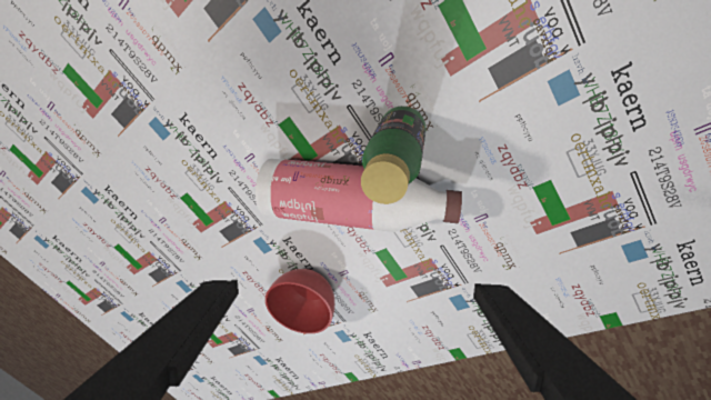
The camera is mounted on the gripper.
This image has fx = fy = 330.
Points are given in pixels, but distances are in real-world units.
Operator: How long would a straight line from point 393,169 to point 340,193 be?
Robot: 10 centimeters.
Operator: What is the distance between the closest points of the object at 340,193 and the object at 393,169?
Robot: 1 centimeter.
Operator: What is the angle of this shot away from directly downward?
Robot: 32°.
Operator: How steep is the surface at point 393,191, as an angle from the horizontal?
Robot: 0°.
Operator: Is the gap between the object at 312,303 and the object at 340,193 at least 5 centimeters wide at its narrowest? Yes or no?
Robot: Yes.
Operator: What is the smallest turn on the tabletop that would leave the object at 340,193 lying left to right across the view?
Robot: 0°.
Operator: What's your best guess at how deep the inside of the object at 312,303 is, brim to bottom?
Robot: 4 centimeters.
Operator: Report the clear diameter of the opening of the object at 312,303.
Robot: 8 centimeters.
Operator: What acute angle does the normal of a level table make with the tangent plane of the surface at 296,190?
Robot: 61°.
